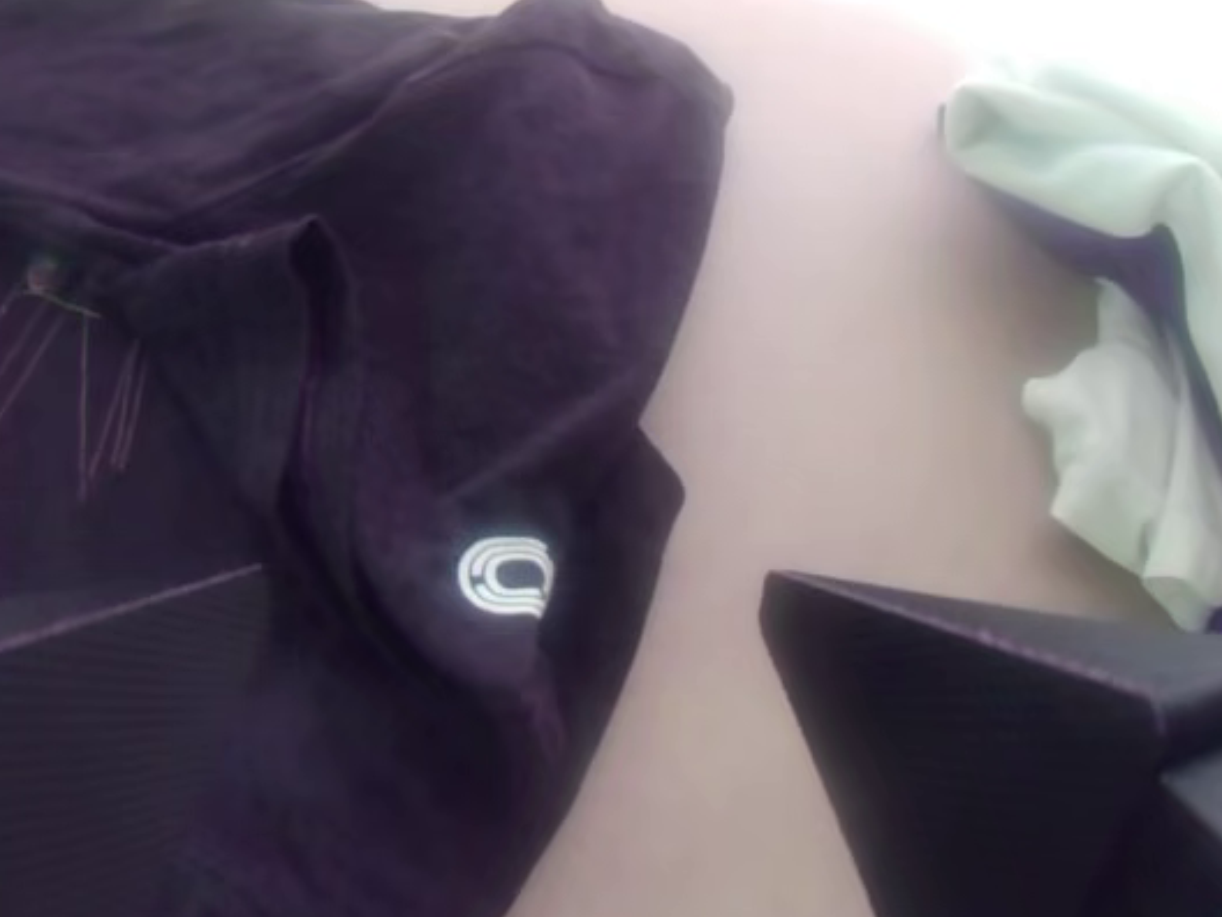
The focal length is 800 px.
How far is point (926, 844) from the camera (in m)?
0.07
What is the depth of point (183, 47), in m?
0.28
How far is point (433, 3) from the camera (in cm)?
30.8
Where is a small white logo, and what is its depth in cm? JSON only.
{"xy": [510, 577], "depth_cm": 17.5}
